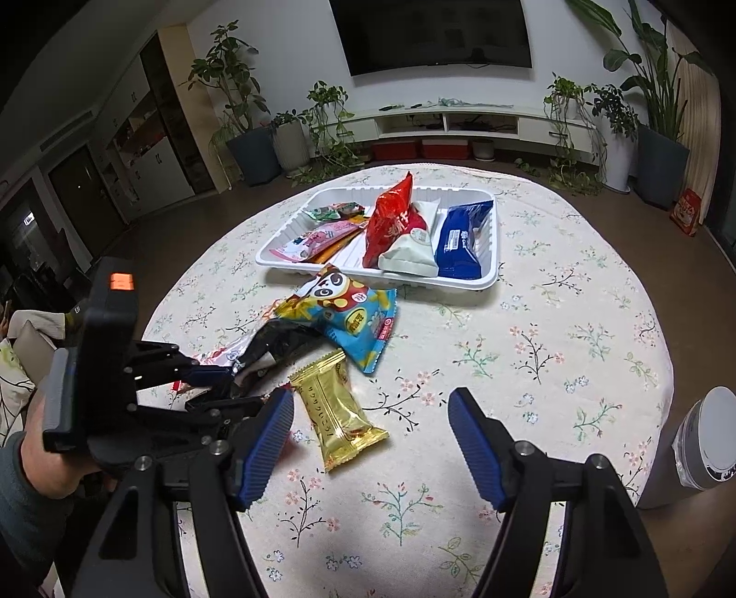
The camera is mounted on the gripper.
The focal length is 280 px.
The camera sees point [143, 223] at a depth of 301.0 cm.
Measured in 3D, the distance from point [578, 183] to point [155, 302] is 270.2 cm.
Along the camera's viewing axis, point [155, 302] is 138.8 cm out.
